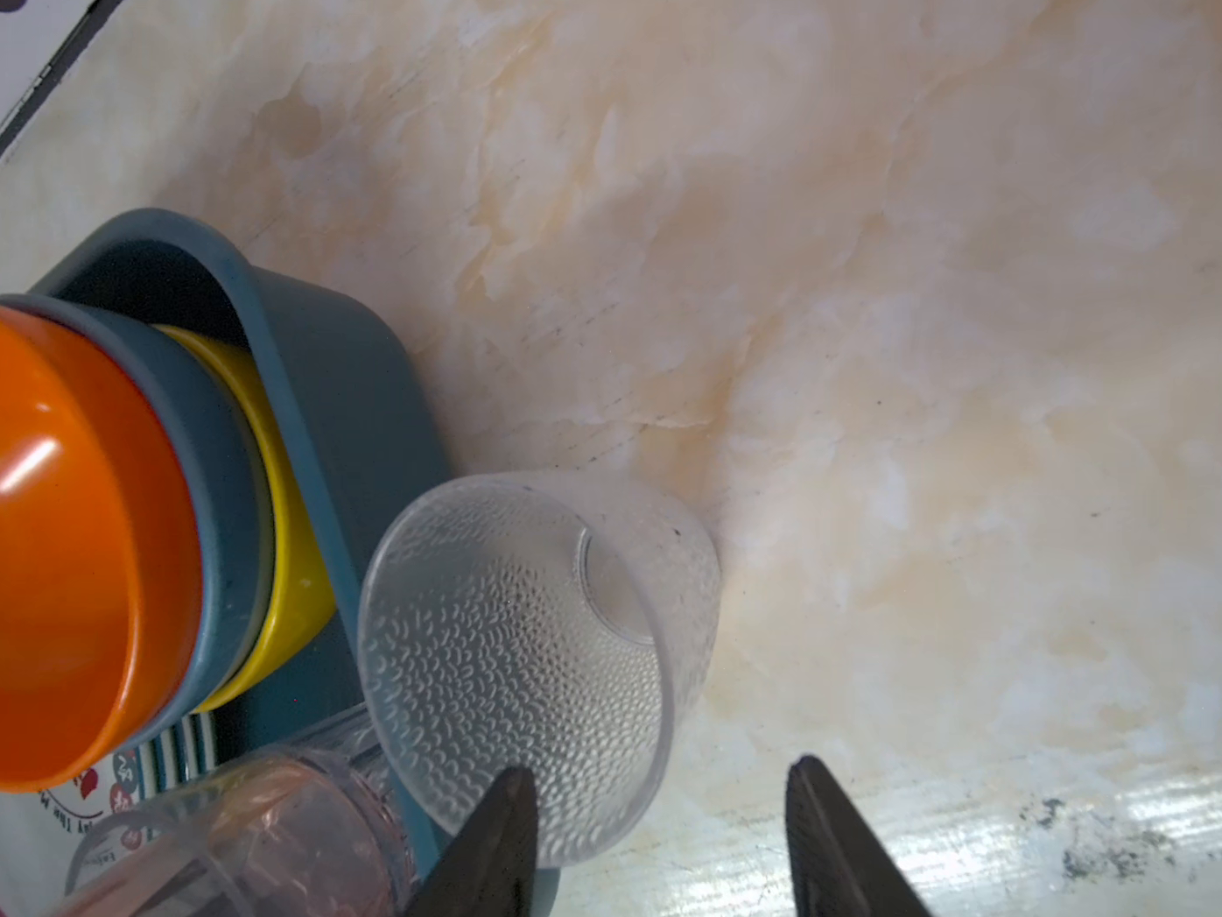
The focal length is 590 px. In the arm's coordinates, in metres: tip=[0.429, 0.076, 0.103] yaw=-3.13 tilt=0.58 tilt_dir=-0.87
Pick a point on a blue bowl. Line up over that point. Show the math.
Blue bowl: pixel (195, 407)
Spot straight below the gripper: (677, 757)
Gap right in the picture ≈ -0.126 m
Gap up in the picture ≈ 0.060 m
Picture right, in the arm's axes = (cos(yaw), sin(yaw)) = (cos(-3.13), sin(-3.13)) = (-1.000, -0.012)
Picture up, in the arm's axes = (-sin(yaw), cos(yaw)) = (0.012, -1.000)
Move = gap right * picture right + gap up * picture up = -0.126 * (-1.000, -0.012) + 0.060 * (0.012, -1.000) = (0.127, -0.058) m
Target = tip + move = (0.429, 0.076) + (0.127, -0.058) = (0.556, 0.018) m
Length of the move = sqrt(0.127^2 + (-0.058)^2) = 0.140 m
Lined up before the move (within 0.02 m)? 0.140 >= 0.02, so no
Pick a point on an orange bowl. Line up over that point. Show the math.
Orange bowl: pixel (20, 535)
Spot straight below the gripper: (677, 757)
Gap right in the picture ≈ -0.194 m
Gap up in the picture ≈ 0.028 m
Picture right, in the arm's axes = (cos(yaw), sin(yaw)) = (cos(-3.13), sin(-3.13)) = (-1.000, -0.012)
Picture up, in the arm's axes = (-sin(yaw), cos(yaw)) = (0.012, -1.000)
Move = gap right * picture right + gap up * picture up = -0.194 * (-1.000, -0.012) + 0.028 * (0.012, -1.000) = (0.194, -0.026) m
Target = tip + move = (0.429, 0.076) + (0.194, -0.026) = (0.623, 0.050) m
Length of the move = sqrt(0.194^2 + (-0.026)^2) = 0.196 m
Lined up before the move (within 0.02 m)? 0.196 >= 0.02, so no
